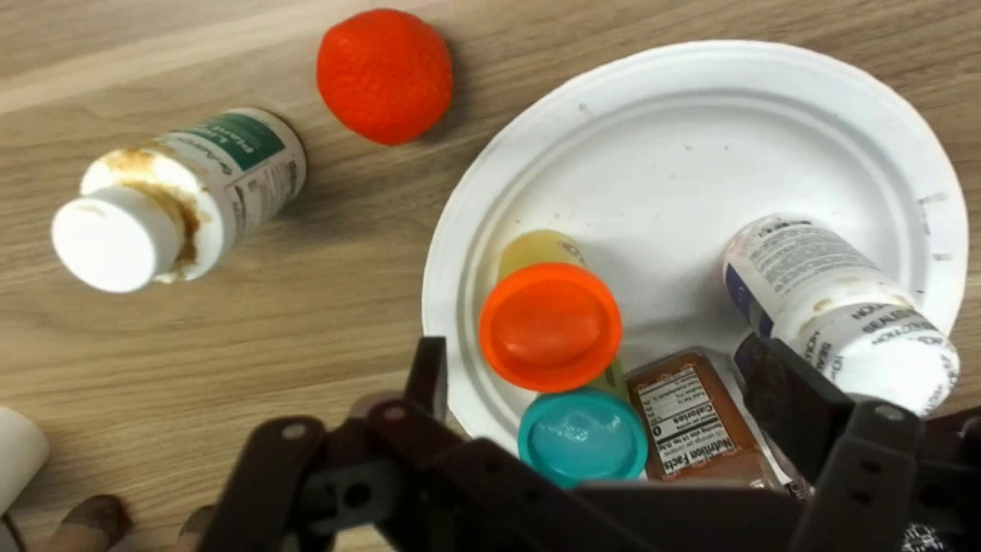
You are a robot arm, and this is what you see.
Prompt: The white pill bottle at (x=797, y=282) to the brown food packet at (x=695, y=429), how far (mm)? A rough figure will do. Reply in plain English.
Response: approx 67 mm

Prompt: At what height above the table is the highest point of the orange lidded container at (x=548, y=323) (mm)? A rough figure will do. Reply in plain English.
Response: Its top is 57 mm up.

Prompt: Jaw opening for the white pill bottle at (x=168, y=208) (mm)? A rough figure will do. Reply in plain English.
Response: It measures about 41 mm.

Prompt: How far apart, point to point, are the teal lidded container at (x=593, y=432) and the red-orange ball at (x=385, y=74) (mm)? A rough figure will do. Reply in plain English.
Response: Roughly 147 mm in a straight line.

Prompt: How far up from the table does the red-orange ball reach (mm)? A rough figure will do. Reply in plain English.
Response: It stands 45 mm high.

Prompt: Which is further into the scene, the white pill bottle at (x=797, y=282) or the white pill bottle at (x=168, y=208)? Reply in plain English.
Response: The white pill bottle at (x=797, y=282) is further away.

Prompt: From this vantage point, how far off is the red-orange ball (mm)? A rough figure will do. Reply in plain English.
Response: 174 mm, roughly.

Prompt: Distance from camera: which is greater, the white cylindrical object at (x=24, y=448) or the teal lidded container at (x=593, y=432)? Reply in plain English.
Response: The white cylindrical object is farther.

